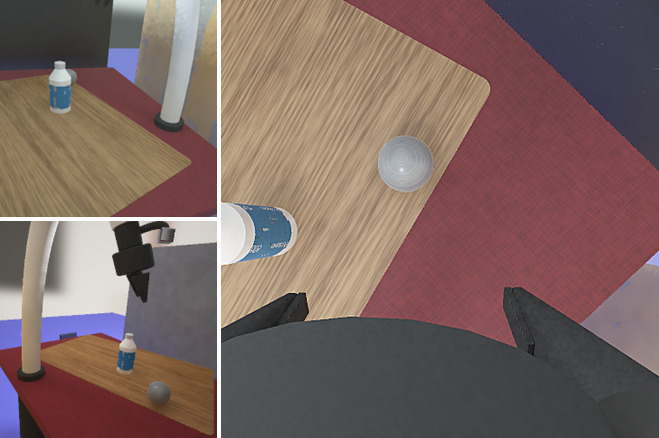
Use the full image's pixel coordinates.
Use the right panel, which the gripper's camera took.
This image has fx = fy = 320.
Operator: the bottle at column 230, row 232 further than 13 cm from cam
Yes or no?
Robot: yes
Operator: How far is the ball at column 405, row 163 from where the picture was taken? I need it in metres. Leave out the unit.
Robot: 0.35
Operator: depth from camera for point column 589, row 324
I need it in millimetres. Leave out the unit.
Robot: 689
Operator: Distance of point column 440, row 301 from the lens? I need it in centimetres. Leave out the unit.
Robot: 42
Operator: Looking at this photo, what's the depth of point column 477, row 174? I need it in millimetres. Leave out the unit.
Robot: 415
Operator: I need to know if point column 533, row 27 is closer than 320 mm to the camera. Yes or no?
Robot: no
